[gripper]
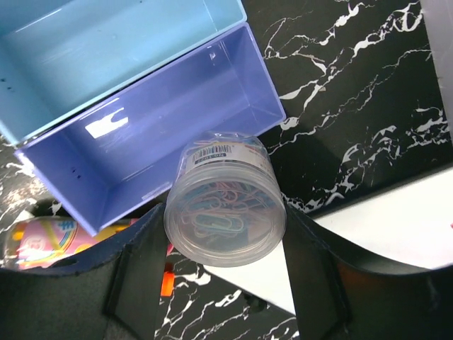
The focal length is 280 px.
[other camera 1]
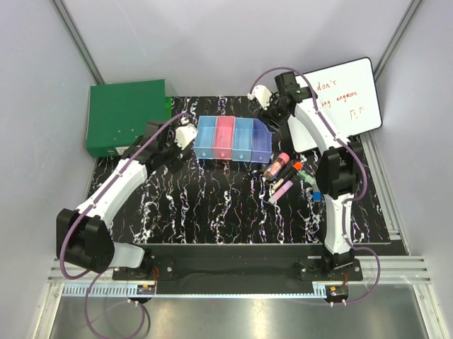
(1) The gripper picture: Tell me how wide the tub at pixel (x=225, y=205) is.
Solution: roughly 2.2 inches
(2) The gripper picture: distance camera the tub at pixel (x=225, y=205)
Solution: roughly 5.3 inches
